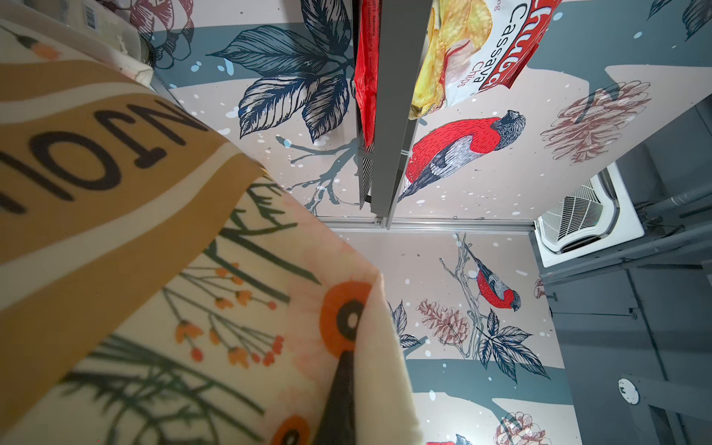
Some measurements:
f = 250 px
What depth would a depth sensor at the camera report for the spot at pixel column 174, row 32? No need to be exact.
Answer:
0.36 m
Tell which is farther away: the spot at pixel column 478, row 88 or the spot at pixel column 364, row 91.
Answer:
the spot at pixel column 478, row 88
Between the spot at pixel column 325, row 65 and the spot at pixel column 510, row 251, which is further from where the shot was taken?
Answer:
the spot at pixel column 510, row 251
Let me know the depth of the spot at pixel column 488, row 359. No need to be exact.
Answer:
0.76 m
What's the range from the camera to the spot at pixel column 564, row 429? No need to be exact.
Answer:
0.69 m
